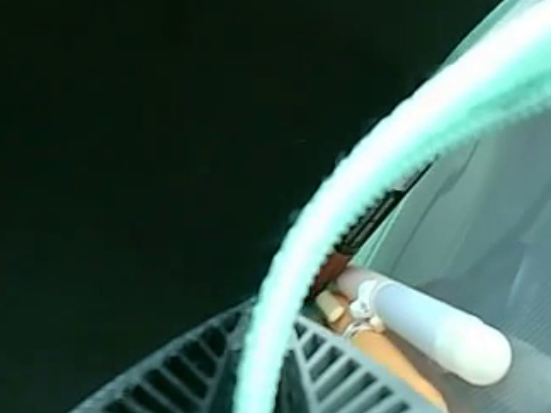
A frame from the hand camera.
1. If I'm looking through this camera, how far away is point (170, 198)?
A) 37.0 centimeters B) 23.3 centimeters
B)
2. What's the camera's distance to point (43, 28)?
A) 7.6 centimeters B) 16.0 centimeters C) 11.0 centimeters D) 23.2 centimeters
D)
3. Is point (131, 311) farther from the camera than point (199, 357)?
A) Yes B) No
A)
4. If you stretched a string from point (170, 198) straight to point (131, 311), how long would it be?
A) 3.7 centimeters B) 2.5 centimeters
A)
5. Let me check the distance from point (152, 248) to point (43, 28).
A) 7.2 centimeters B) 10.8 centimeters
A)
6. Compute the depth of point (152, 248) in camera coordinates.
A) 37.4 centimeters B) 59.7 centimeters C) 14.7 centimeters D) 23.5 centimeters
D)
